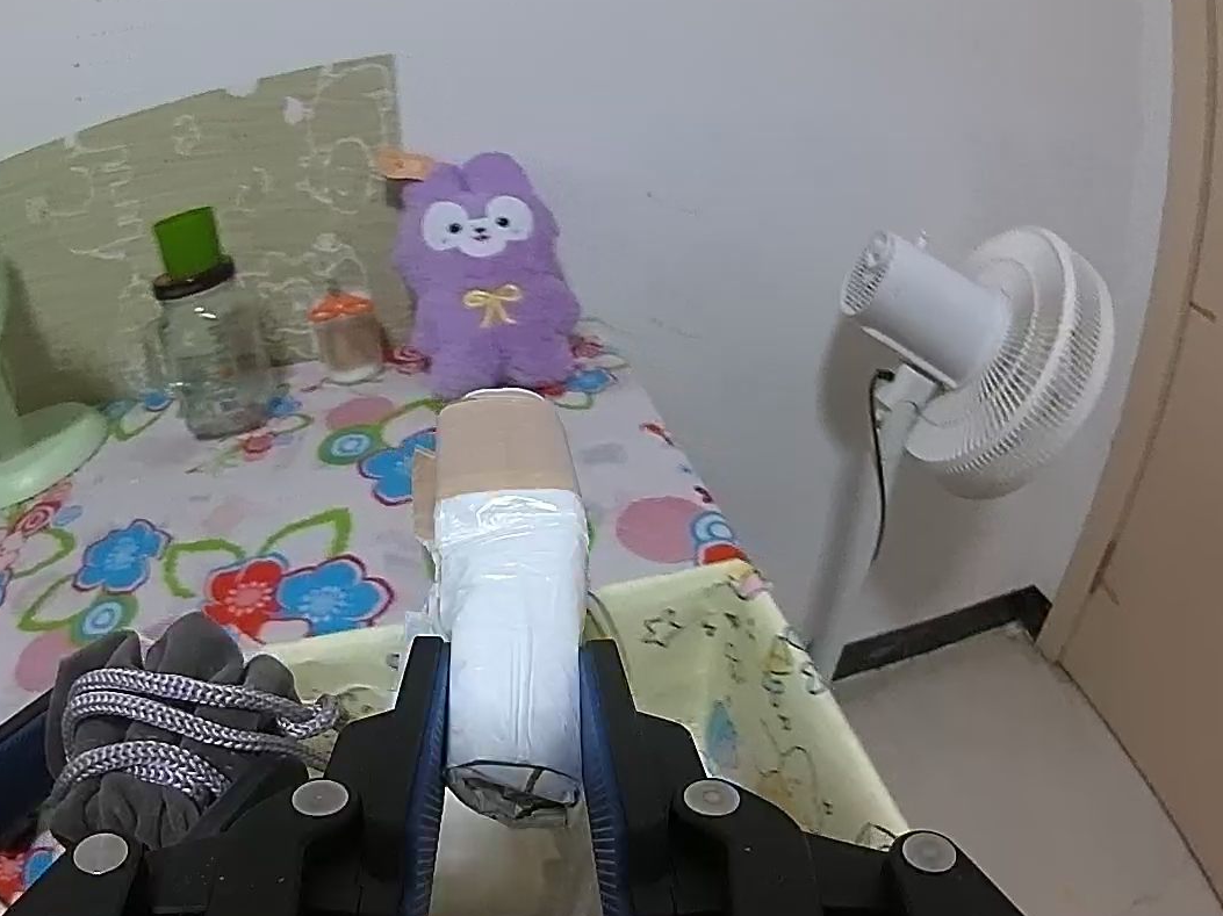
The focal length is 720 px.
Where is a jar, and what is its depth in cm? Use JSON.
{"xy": [345, 323], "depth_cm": 59.4}
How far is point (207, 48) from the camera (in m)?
0.52
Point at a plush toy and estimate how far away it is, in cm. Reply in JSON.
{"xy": [474, 250], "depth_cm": 55.5}
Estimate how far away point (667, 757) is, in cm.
8.9
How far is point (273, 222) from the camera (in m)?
0.62
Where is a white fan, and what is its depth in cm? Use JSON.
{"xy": [1004, 338], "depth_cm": 54.8}
